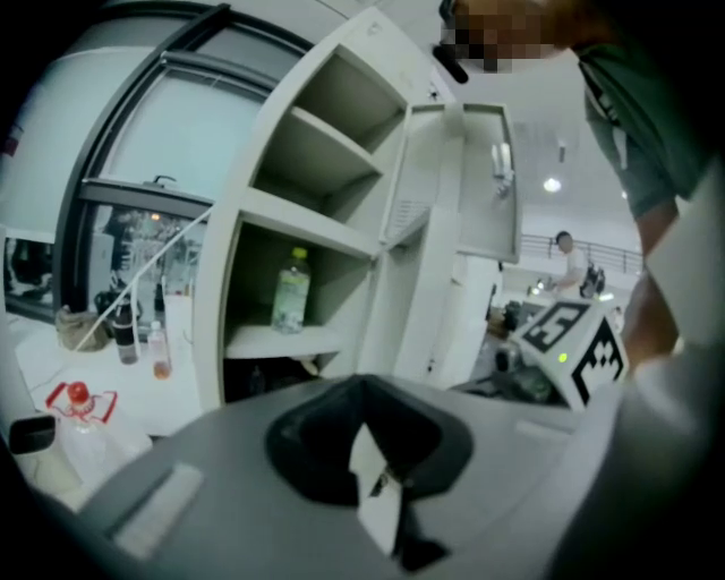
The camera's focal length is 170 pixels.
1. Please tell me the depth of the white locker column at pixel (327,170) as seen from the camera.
402 mm.
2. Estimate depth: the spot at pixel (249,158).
155 mm.
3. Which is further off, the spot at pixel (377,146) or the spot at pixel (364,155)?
The spot at pixel (377,146).
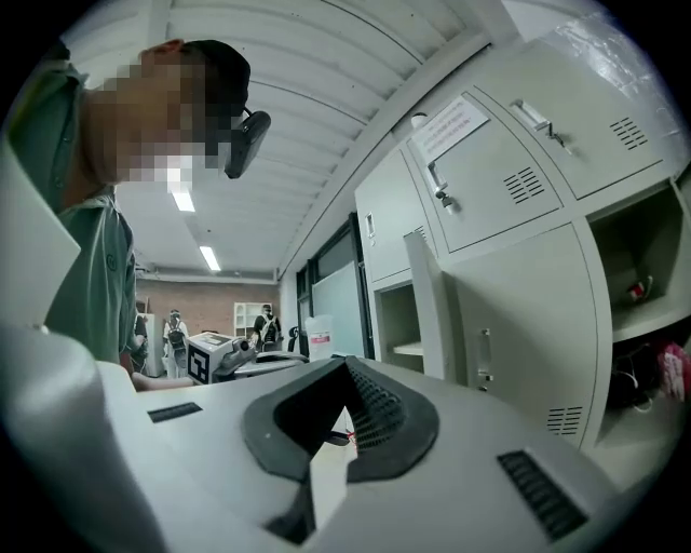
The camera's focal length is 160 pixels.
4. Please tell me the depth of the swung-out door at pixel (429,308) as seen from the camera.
155 mm.
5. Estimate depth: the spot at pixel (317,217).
2151 mm.
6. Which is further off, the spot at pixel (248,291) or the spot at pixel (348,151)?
The spot at pixel (248,291).
